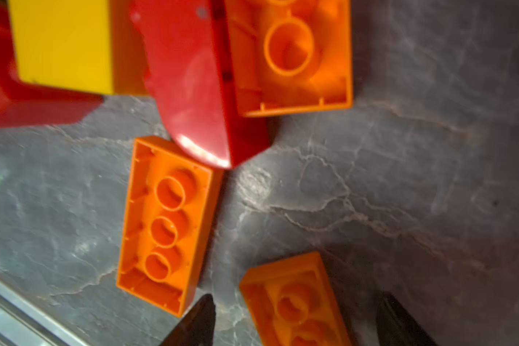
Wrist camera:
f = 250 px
If you nudge a selection box from the red lego at (x=177, y=13) to the long orange lego at (x=286, y=289) on this image using arrow keys, do you press right or left?
A. left
B. right
B.
To stretch a string straight from the camera to one object, which needs the longer string, the red lego at (x=177, y=13) or the long orange lego at (x=286, y=289)?
A. the red lego
B. the long orange lego
B.
With the camera looking straight north, which compass direction, east or west, leads from the long orange lego at (x=286, y=289) toward the red lego at (x=177, y=13)?
A. west
B. east
A.
